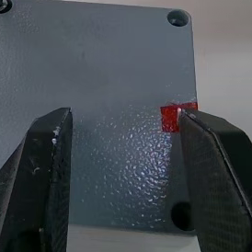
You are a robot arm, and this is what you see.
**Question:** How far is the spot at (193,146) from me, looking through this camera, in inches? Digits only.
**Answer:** 3.5

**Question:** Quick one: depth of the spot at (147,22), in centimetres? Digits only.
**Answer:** 11.9

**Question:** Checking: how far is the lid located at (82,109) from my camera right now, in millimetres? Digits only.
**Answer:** 107

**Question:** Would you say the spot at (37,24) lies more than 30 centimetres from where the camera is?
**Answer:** Nope

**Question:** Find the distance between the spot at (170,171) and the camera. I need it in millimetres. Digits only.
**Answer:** 102

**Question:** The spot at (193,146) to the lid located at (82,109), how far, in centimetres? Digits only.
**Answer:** 3.5

